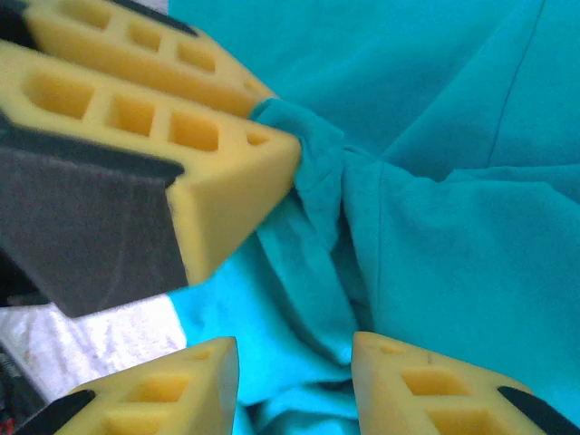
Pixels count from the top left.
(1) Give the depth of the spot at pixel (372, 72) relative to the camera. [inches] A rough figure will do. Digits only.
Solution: 6
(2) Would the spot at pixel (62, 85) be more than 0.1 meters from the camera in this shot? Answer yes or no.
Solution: no
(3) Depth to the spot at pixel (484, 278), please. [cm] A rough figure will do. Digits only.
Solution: 11
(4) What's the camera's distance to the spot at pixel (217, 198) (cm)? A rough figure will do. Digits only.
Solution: 7
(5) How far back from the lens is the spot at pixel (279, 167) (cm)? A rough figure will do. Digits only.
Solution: 8
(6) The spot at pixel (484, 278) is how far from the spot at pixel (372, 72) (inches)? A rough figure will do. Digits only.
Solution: 4
